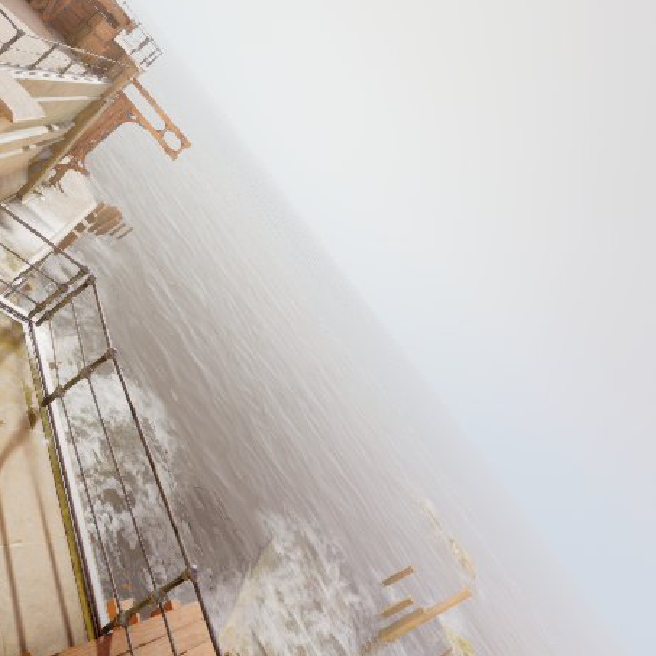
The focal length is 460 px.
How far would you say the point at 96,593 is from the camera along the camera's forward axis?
13.2 feet

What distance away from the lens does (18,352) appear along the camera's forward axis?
4827 mm

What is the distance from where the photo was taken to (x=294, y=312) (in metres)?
77.3

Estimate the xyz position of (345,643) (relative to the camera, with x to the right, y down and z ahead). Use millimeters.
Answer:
(628, 15238, 24259)

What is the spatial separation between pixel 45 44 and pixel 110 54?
15.5 ft

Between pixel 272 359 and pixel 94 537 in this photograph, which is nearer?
pixel 94 537

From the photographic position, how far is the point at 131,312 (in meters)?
25.3

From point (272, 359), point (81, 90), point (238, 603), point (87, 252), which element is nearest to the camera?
point (81, 90)

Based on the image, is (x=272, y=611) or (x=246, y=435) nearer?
(x=272, y=611)

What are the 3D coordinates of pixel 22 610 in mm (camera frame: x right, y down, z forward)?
(-2284, 2079, 3421)

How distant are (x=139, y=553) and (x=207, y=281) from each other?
99.9ft

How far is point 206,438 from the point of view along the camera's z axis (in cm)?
2445

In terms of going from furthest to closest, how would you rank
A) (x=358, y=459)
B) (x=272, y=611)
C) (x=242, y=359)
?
(x=358, y=459), (x=242, y=359), (x=272, y=611)

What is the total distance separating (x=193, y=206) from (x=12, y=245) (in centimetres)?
4679

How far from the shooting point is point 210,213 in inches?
2638

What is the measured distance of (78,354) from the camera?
17906 mm

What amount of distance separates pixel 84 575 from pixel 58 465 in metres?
1.04

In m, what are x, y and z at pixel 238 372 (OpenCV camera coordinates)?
(-6.98, 3.25, 34.87)

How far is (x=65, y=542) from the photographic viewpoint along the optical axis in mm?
4071

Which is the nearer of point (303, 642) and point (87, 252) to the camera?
point (303, 642)

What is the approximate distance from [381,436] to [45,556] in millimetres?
72426

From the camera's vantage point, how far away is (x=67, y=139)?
16428 mm

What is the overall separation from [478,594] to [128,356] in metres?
57.9
